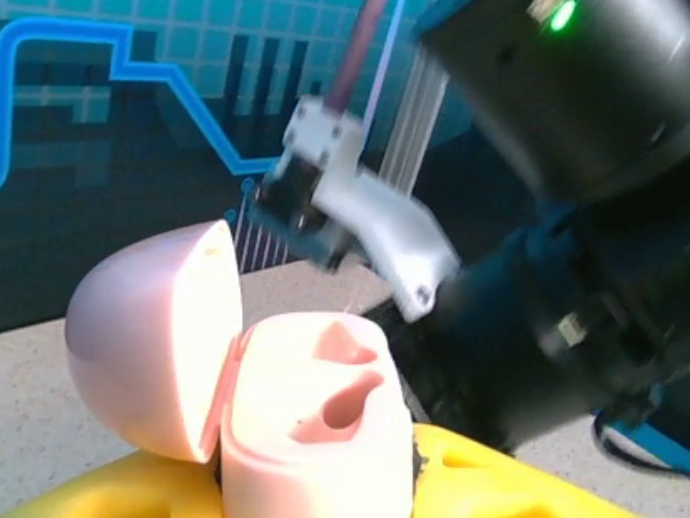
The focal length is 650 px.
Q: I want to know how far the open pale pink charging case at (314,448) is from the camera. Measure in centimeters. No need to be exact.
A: ~6 centimeters
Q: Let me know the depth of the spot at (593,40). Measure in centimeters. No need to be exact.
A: ~14 centimeters
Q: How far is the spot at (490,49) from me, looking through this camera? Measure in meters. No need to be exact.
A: ~0.14 meters
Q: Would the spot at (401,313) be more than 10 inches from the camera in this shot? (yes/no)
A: no
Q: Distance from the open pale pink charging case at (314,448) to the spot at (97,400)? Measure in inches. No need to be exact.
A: ~1 inch
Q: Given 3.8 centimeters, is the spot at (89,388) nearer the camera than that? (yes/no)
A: no
